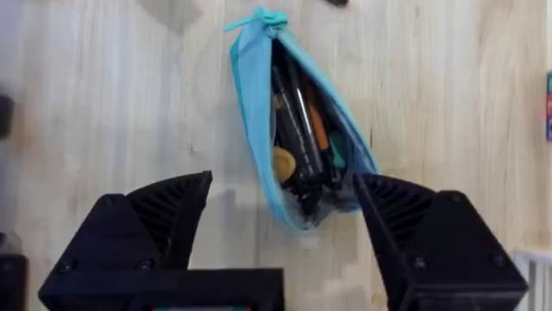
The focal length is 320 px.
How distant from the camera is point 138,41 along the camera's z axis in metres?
0.365

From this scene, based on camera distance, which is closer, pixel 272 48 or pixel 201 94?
pixel 272 48

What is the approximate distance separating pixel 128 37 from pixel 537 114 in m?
0.512

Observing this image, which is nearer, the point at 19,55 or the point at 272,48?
the point at 272,48

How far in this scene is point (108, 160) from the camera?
1.168ft

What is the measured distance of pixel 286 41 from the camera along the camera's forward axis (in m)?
0.278

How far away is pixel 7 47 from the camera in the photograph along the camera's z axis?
0.353 m

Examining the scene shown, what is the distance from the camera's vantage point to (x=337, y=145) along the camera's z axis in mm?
343

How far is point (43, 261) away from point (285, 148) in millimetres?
293

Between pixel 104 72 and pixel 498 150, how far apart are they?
1.580 ft

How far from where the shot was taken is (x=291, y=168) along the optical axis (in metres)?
0.337

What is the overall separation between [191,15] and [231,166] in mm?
184

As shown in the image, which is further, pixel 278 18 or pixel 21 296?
pixel 21 296

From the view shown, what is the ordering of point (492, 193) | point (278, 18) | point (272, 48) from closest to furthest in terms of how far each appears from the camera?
point (278, 18) → point (272, 48) → point (492, 193)

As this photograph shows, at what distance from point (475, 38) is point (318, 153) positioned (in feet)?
0.856

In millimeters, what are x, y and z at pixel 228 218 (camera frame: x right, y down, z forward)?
(-59, 77, 363)

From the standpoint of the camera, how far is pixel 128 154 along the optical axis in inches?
14.09

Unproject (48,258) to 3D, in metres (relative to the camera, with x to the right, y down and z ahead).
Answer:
(-0.254, 0.119, 0.347)

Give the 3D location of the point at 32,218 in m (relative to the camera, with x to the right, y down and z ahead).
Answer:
(-0.273, 0.074, 0.347)

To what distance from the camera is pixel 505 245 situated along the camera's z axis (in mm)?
387

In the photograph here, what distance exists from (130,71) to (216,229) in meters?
0.207

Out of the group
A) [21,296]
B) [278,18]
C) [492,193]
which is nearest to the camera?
[278,18]

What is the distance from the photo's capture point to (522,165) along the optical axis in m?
0.394
